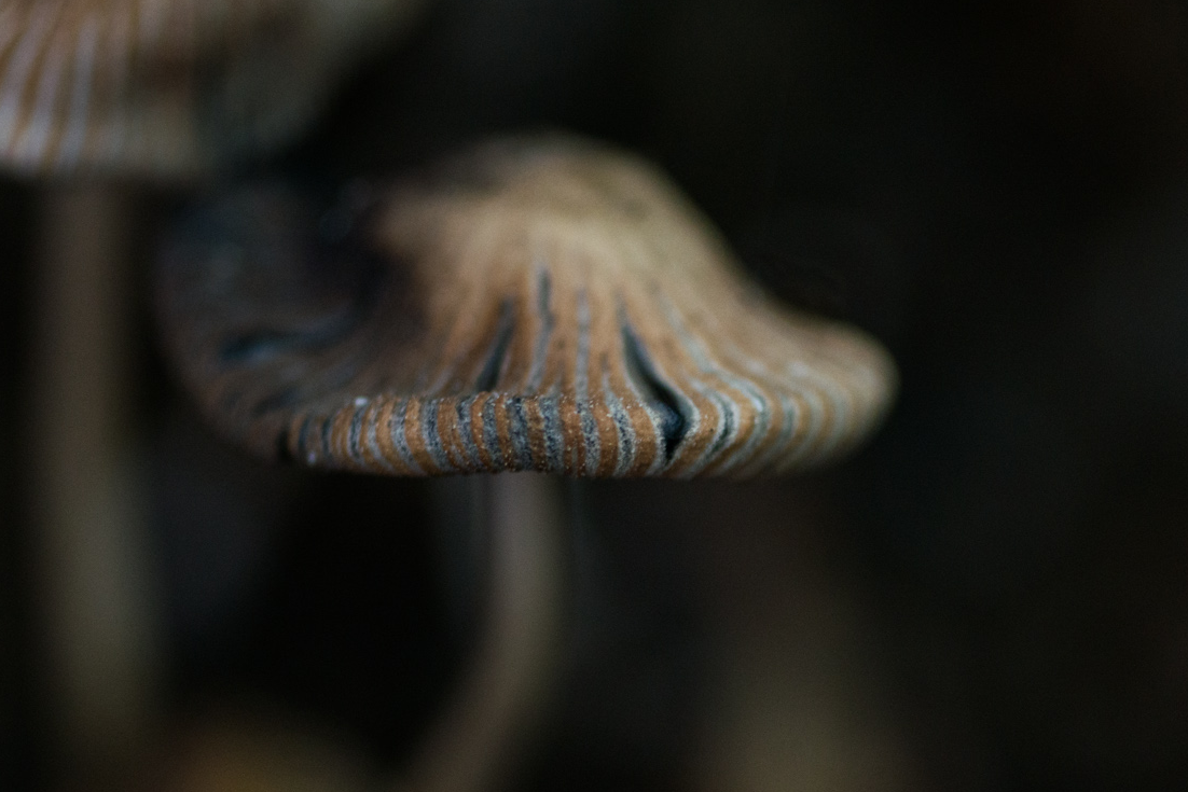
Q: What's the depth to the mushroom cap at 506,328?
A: 4.7 centimetres.
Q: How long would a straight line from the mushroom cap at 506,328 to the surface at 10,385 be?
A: My estimate is 3.4 centimetres.
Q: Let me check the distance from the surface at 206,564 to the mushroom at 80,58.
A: Roughly 3.3 centimetres in a straight line.
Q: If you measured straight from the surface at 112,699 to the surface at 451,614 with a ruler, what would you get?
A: Estimated: 1.7 centimetres.
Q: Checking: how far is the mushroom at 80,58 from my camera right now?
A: I'd say 5.2 centimetres.
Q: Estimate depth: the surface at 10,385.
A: Roughly 7.4 centimetres.
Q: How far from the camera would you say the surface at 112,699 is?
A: That's 6.8 centimetres.
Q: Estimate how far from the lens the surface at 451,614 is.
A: Roughly 8.1 centimetres from the viewpoint.
